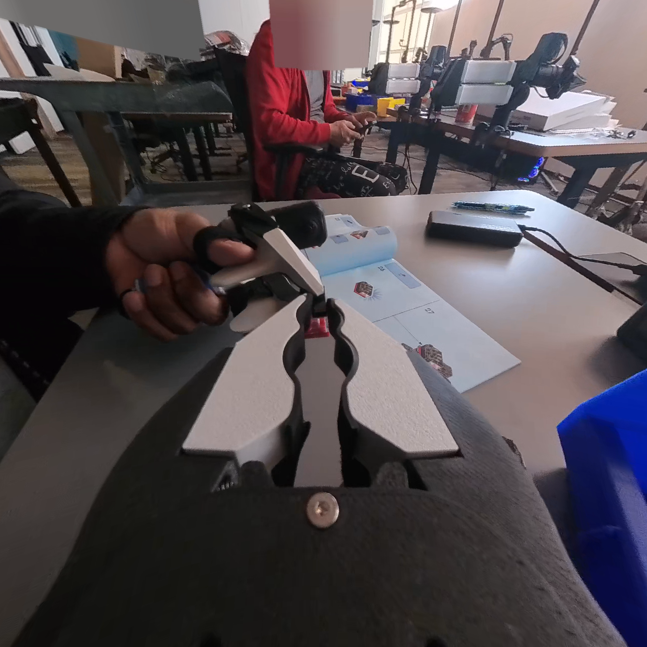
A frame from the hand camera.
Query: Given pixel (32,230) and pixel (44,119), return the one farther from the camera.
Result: pixel (44,119)
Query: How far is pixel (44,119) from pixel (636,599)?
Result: 7136 mm
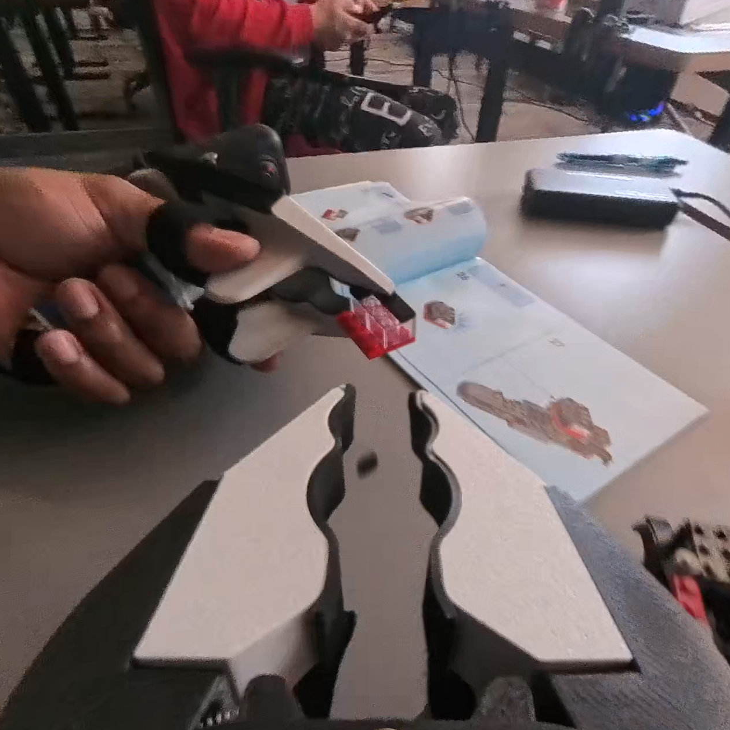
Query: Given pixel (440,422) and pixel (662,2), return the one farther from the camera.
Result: pixel (662,2)
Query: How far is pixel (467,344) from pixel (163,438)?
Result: 182 mm
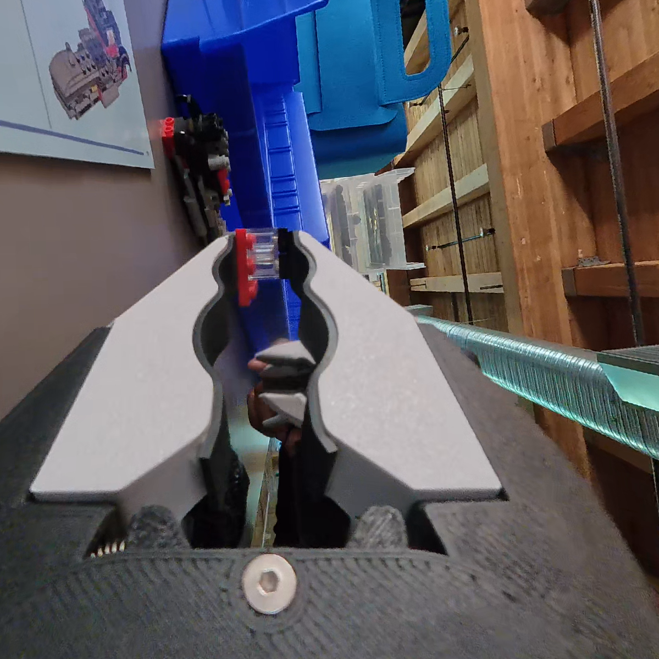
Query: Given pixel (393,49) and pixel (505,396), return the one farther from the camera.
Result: pixel (393,49)
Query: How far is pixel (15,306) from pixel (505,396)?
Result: 101 mm
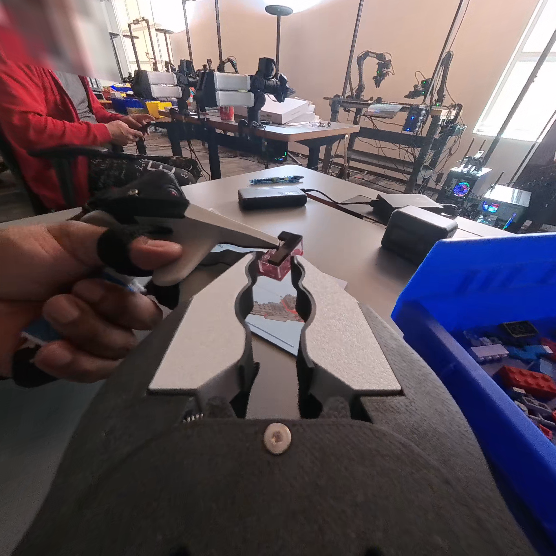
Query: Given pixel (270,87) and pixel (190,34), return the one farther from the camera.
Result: pixel (190,34)
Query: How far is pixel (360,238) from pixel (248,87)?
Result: 1113 mm
